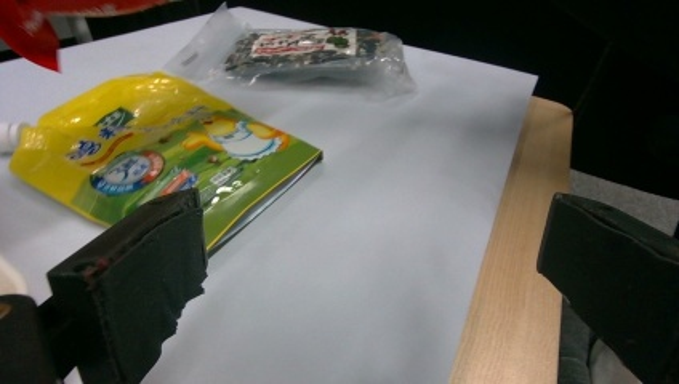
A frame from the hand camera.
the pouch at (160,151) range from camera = 9 in
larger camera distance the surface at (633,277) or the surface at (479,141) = the surface at (479,141)
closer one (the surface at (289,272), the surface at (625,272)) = the surface at (625,272)
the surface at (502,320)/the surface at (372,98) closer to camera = the surface at (502,320)
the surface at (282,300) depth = 7 in
